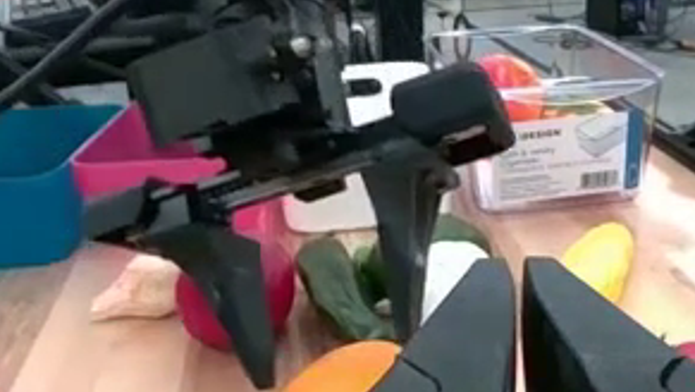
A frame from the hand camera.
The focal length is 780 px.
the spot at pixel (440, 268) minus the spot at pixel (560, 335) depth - 32.5 centimetres
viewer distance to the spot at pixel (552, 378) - 8.2 centimetres
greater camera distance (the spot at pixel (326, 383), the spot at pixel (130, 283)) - the spot at pixel (130, 283)
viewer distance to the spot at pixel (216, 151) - 33.3 centimetres
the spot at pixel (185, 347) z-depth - 43.8 centimetres
